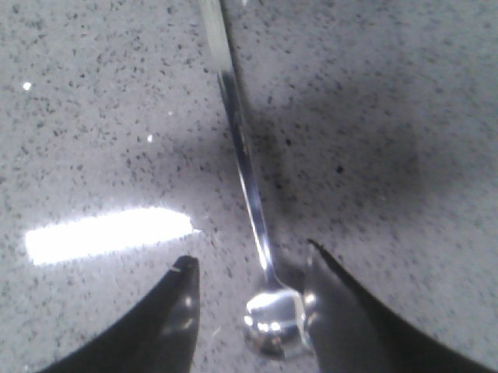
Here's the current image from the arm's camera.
**Question:** Depth to the spoon at x=275, y=334, please. [cm]
**Answer:** 19.0 centimetres

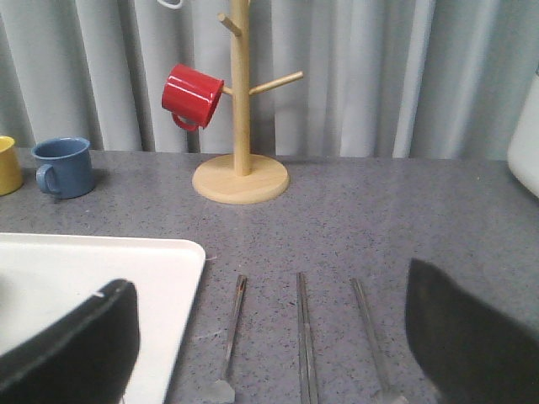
**Question:** Depth to the white plate at x=49, y=273, please. [cm]
**Answer:** 45.3 centimetres

